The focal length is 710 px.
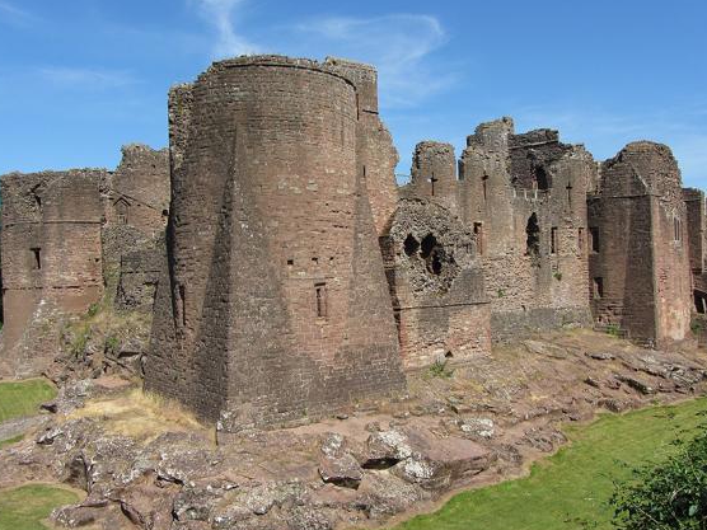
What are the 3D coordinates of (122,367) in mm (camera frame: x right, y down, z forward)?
(-7042, 3146, 21669)

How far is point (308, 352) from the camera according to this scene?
1540 centimetres

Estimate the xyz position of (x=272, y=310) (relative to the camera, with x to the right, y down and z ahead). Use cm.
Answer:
(-171, 97, 1497)

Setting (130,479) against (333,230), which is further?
(333,230)

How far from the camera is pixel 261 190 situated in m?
15.2

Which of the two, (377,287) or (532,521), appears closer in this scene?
(532,521)

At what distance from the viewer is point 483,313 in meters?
21.4

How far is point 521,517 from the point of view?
1335 centimetres

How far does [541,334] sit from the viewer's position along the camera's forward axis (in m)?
25.8

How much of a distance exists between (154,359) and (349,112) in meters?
7.49

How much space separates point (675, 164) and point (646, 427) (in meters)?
13.5

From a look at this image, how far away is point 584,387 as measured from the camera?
2213 centimetres

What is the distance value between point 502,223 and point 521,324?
3735mm

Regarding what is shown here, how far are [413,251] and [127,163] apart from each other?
13997 mm

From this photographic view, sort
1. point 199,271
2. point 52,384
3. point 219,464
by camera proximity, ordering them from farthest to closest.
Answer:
point 52,384 → point 199,271 → point 219,464

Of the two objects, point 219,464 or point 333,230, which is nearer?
point 219,464

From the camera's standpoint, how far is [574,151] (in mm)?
27820

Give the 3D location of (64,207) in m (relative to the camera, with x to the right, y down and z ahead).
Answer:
(-11.17, -2.21, 27.59)

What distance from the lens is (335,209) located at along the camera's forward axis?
1615 cm

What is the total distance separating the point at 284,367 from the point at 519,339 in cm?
1223

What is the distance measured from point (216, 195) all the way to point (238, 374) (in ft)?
12.9

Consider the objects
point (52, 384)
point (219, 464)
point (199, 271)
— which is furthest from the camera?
point (52, 384)

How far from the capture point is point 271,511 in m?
12.2
